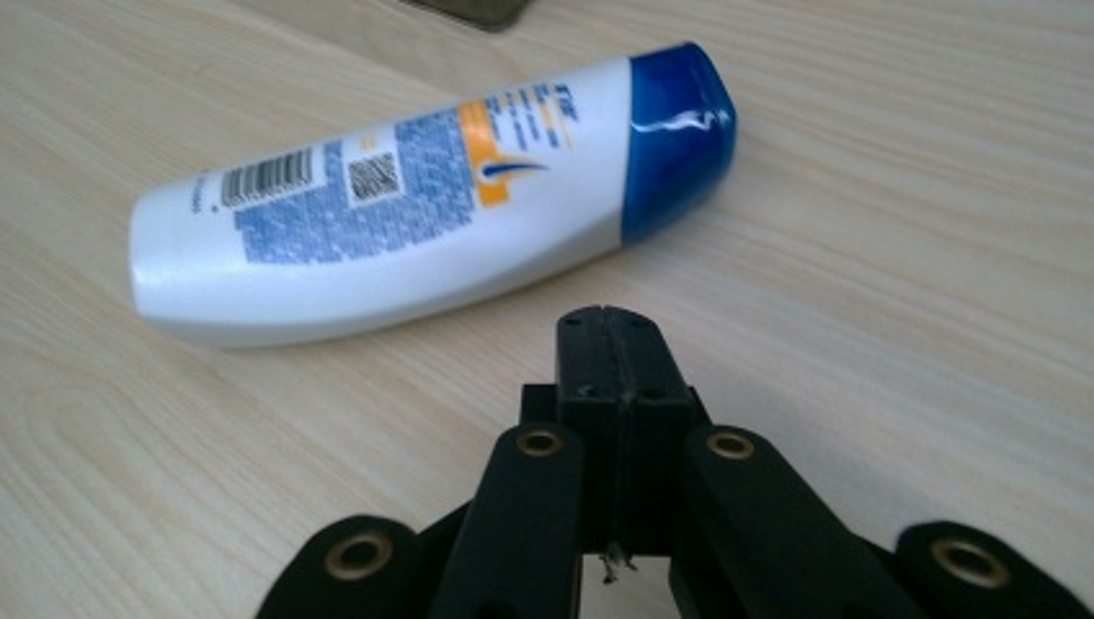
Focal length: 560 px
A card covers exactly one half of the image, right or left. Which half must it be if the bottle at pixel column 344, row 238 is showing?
right
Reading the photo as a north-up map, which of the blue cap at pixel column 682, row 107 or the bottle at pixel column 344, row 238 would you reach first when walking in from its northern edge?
the blue cap
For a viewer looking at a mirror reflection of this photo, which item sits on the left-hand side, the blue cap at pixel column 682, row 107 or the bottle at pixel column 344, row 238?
the blue cap
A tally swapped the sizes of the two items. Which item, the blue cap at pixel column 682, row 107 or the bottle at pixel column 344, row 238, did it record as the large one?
the blue cap
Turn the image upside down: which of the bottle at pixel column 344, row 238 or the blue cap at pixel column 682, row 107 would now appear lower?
the blue cap
